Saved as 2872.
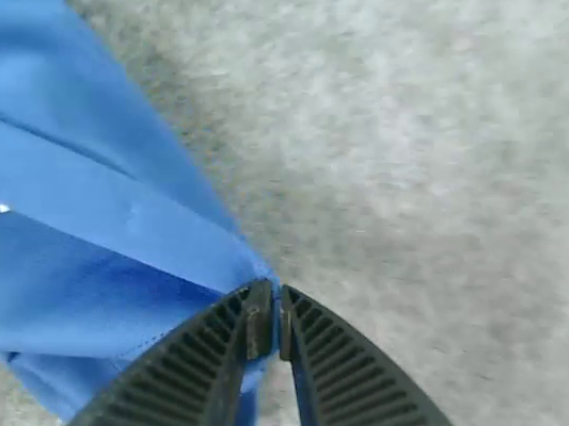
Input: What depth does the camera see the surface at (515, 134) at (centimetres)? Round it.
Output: 21 centimetres
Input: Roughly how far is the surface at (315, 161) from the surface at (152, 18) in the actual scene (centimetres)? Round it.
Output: 8 centimetres
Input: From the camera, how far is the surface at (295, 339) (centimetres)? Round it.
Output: 11 centimetres
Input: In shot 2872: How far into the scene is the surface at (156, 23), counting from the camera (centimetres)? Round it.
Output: 19 centimetres
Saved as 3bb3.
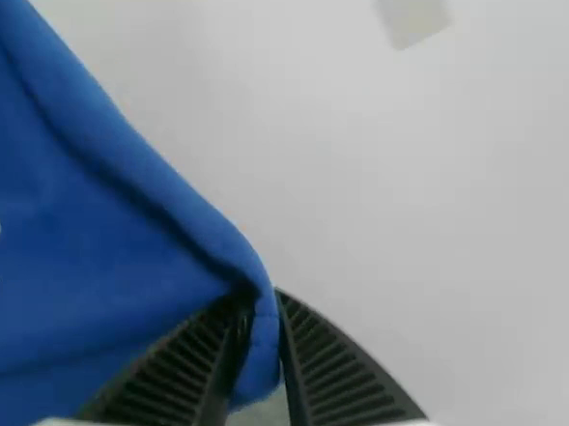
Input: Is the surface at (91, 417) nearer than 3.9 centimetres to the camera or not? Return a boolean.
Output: False
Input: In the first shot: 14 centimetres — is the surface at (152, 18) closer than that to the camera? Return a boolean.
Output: False
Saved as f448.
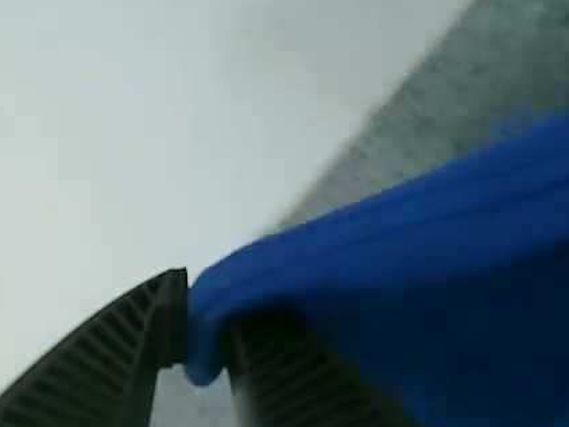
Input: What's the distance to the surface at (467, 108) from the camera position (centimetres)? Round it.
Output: 30 centimetres
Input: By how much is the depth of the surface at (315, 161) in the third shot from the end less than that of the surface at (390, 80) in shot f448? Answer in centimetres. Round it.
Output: 13 centimetres
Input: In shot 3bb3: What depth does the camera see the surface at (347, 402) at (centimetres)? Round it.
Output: 9 centimetres
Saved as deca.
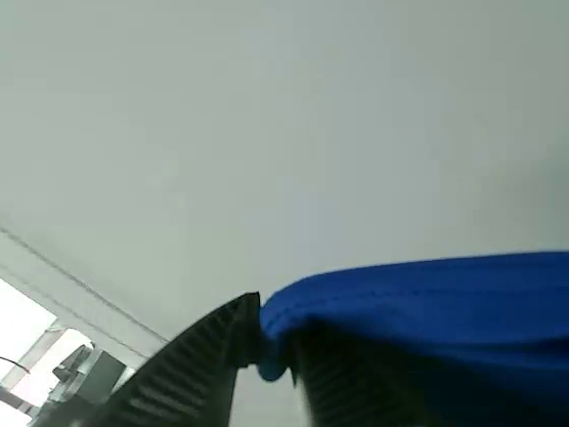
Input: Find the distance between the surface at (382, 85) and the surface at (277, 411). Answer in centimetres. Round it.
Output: 42 centimetres
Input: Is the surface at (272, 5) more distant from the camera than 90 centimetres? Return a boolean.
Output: False
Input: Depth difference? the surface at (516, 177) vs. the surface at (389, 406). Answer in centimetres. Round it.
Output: 36 centimetres
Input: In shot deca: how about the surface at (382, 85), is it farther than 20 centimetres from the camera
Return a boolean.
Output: True
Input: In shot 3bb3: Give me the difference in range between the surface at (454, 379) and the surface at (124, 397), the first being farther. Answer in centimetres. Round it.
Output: 15 centimetres
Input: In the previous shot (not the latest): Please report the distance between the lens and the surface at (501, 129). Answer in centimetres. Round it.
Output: 29 centimetres
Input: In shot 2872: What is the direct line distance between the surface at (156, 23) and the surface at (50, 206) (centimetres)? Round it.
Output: 9 centimetres
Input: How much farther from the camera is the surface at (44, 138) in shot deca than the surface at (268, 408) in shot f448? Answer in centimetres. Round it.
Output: 40 centimetres
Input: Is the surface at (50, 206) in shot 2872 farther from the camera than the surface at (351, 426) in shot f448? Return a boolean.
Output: True
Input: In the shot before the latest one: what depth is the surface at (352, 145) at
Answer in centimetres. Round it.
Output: 34 centimetres
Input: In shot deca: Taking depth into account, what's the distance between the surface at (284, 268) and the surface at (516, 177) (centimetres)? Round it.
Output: 25 centimetres
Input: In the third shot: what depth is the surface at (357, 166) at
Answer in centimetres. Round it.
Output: 34 centimetres
